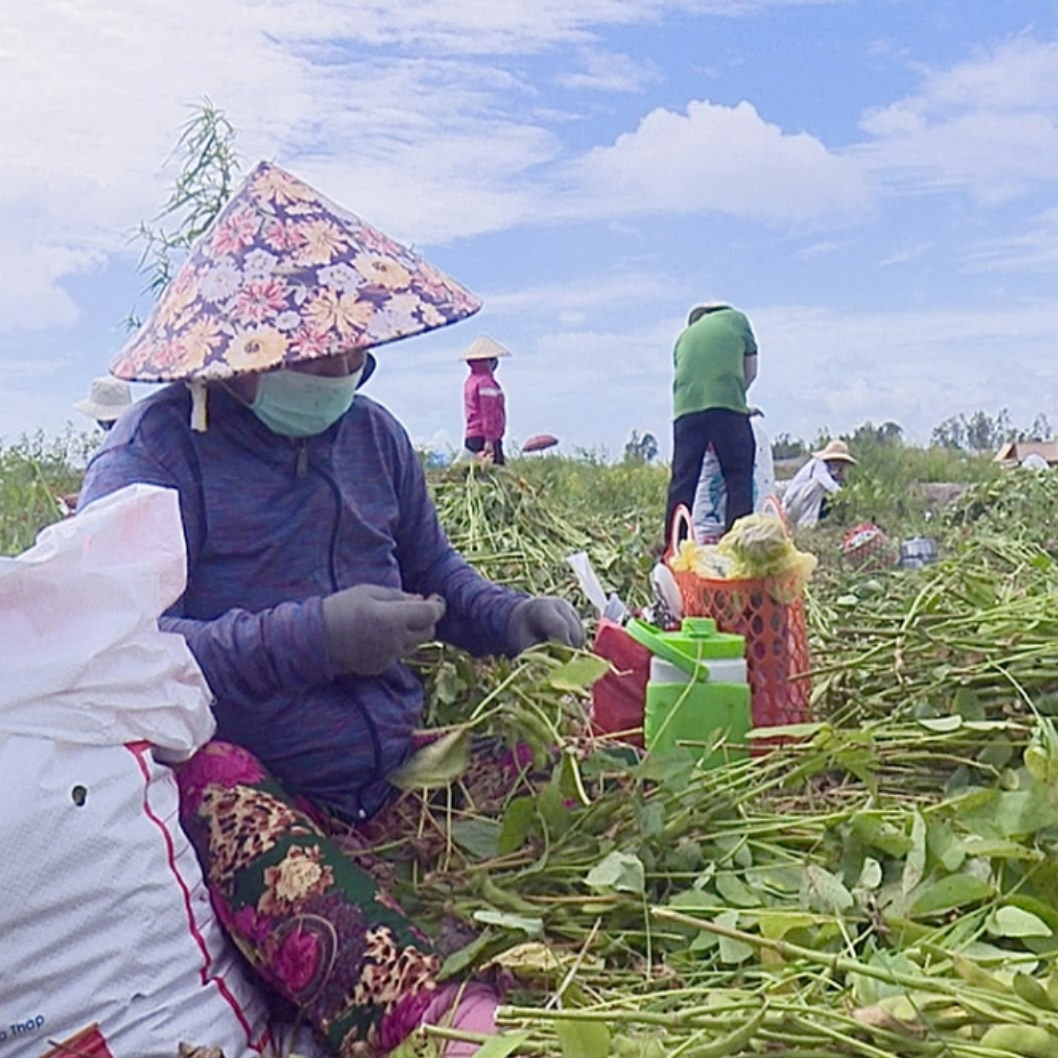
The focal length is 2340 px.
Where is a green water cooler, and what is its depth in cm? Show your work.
Location: (696, 690)
Endpoints: (682, 619), (714, 765)
Apparent size = √((714 - 682)² + (765 - 619)²) = 149 px
Actual size ≈ 18.9 cm
Distance = focal length × actual size / apparent size = 2340 × 18.9 / 149 = 296.8 cm
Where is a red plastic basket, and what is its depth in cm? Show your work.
Location: (758, 631)
Endpoints: (679, 506), (806, 720)
Apparent size = √((806 - 679)² + (720 - 506)²) = 249 px
Actual size ≈ 33.2 cm
Distance = focal length × actual size / apparent size = 2340 × 33.2 / 249 = 312.0 cm
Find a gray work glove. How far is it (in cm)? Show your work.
Location: (375, 627)
Endpoints: (324, 640), (442, 608)
Apparent size = √((442 - 324)² + (640 - 608)²) = 122 px
Actual size ≈ 13.6 cm
Distance = focal length × actual size / apparent size = 2340 × 13.6 / 122 = 260.9 cm
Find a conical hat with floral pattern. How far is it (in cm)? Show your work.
Location: (284, 288)
Endpoints: (112, 361), (426, 260)
Apparent size = √((426 - 112)² + (361 - 260)²) = 330 px
Actual size ≈ 38.2 cm
Distance = focal length × actual size / apparent size = 2340 × 38.2 / 330 = 270.9 cm
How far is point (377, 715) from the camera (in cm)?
271.5
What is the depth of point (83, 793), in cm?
236.4
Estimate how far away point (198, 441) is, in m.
2.73
